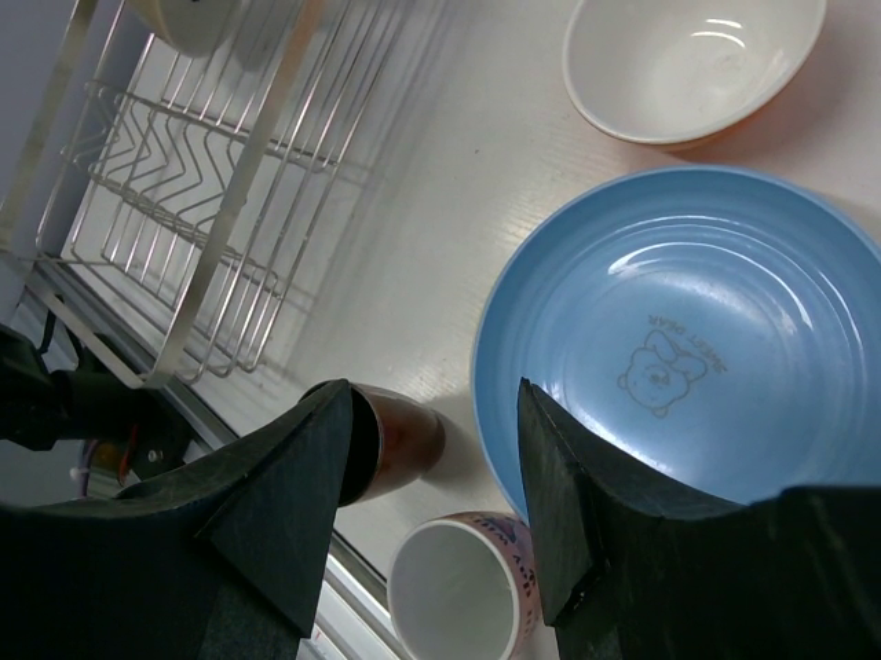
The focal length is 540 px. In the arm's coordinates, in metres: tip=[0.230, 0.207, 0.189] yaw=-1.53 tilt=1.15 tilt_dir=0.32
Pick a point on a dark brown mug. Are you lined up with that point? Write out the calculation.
Dark brown mug: at (395, 443)
Going straight down, the gripper lands at: (601, 413)
Offset right in the picture: about -0.094 m
Offset up in the picture: about -0.016 m
Picture right, in the arm's axes = (cos(yaw), sin(yaw)) = (cos(-1.53), sin(-1.53)) = (0.041, -0.999)
Picture up, in the arm's axes = (-sin(yaw), cos(yaw)) = (0.999, 0.041)
Move = offset right * picture right + offset up * picture up = -0.094 * (0.041, -0.999) + (-0.016) * (0.999, 0.041) = (-0.020, 0.093) m
New position = tip + move = (0.230, 0.207) + (-0.020, 0.093) = (0.210, 0.300) m
Distance to move = sqrt((-0.020)^2 + 0.093^2) = 0.095 m
Lined up (within 0.02 m)? 0.095 >= 0.02, so no
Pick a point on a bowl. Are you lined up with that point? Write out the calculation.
Bowl: at (658, 72)
Going straight down, the gripper lands at: (601, 413)
Offset right in the picture: about 0.040 m
Offset up in the picture: about 0.199 m
Picture right, in the arm's axes = (cos(yaw), sin(yaw)) = (cos(-1.53), sin(-1.53)) = (0.041, -0.999)
Picture up, in the arm's axes = (-sin(yaw), cos(yaw)) = (0.999, 0.041)
Move = offset right * picture right + offset up * picture up = 0.040 * (0.041, -0.999) + 0.199 * (0.999, 0.041) = (0.200, -0.032) m
New position = tip + move = (0.230, 0.207) + (0.200, -0.032) = (0.430, 0.175) m
Distance to move = sqrt(0.200^2 + (-0.032)^2) = 0.203 m
Lined up (within 0.02 m)? 0.203 >= 0.02, so no
